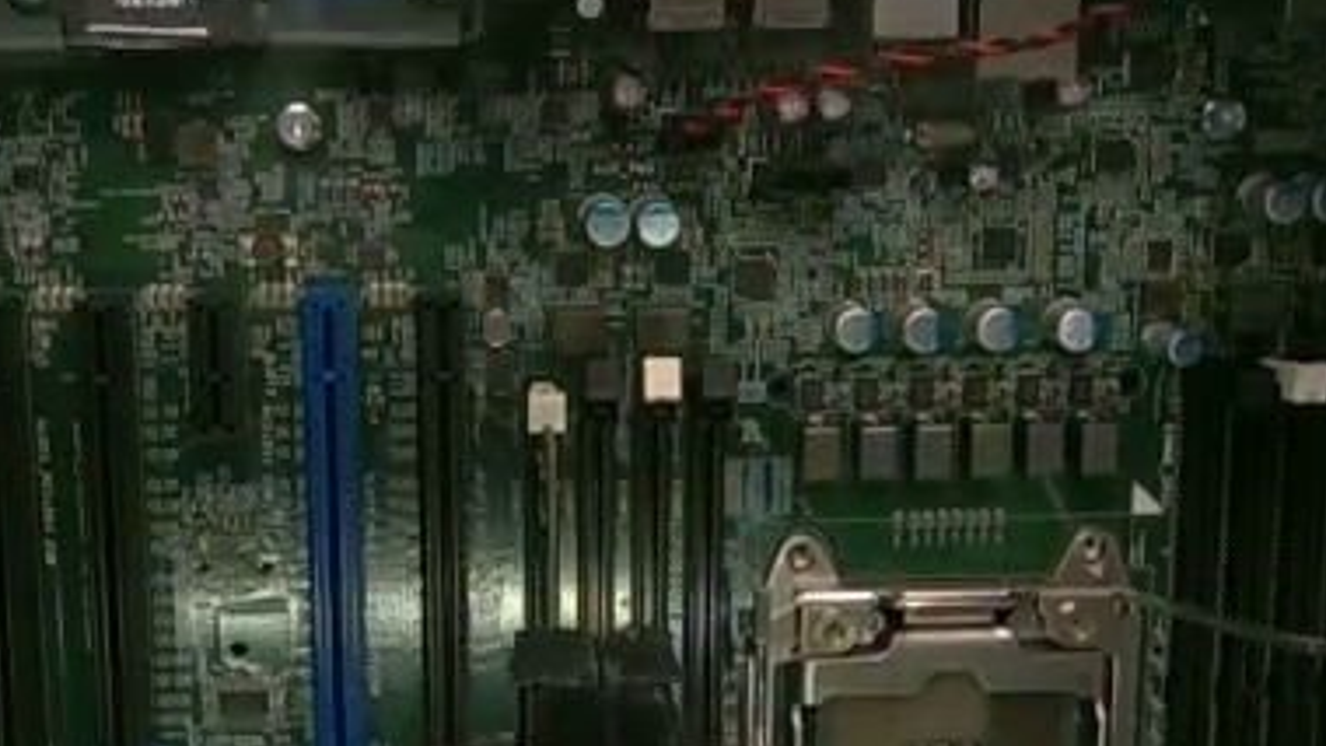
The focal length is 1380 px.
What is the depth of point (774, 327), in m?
0.257
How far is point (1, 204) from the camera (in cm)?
25.2
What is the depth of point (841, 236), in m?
0.255
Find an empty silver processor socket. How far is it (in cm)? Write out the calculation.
Location: (953, 639)
Edge pixels: (771, 681), (1138, 681)
Size in pixels = 1138 − 771 = 367 px
Actual size ≈ 7.1 cm
Depth = focal length × actual size / size in pixels = 1380 × 7.1 / 367 = 26.7 cm
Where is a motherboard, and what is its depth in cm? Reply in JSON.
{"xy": [204, 271], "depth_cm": 25.4}
